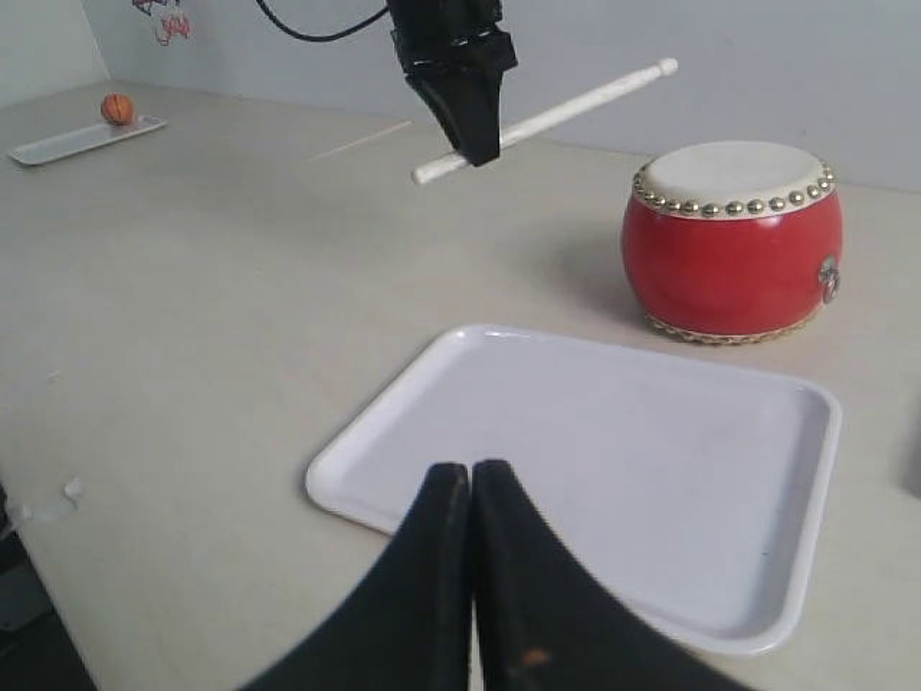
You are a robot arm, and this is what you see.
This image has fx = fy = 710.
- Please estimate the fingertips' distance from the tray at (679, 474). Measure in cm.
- Looks like 29.3 centimeters.
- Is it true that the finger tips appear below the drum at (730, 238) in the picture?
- Yes.
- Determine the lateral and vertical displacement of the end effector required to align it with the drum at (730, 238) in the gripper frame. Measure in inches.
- You'd move 6.6 inches to the right and 1.3 inches down.
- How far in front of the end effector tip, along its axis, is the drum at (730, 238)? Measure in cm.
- About 31.9 centimeters along the axis.
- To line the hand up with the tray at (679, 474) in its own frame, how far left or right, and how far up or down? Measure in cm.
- To line the gripper up with the tray at (679, 474) in its own frame, it should move 12.0 centimeters to the right and 14.0 centimeters down.
